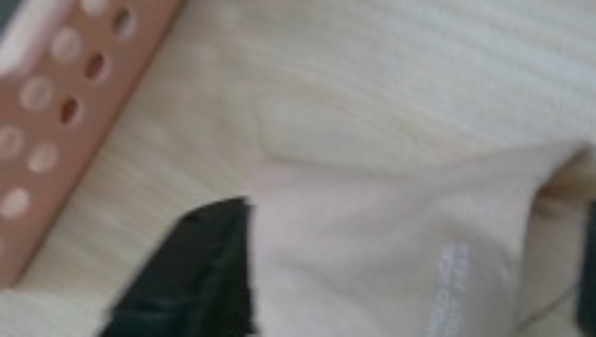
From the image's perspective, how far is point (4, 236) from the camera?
0.192 meters

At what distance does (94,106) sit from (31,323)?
0.070 m

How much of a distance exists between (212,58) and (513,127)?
0.313 feet

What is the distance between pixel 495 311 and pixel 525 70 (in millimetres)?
69

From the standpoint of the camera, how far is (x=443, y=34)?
19.3 centimetres

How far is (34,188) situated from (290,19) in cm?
9.0

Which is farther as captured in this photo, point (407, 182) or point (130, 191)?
point (130, 191)

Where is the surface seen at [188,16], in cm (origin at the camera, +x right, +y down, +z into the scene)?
(-3.5, -4.9, 21.8)

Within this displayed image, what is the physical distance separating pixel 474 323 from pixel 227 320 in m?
0.104

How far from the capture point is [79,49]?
0.184 meters

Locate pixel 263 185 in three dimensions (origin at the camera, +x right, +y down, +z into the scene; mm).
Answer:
(-10, 5, 195)

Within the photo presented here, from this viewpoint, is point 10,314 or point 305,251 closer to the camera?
point 305,251

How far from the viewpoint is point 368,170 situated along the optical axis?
0.621 ft

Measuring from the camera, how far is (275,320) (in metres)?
0.184

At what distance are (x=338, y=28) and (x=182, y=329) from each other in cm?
14.8

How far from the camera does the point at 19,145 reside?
181mm

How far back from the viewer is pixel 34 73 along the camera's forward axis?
0.570 ft

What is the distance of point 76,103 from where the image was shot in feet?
0.641

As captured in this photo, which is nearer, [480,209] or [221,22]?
[480,209]

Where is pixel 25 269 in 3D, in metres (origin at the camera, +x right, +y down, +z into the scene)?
(-0.084, 0.032, 0.210)

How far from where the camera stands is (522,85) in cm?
18.3
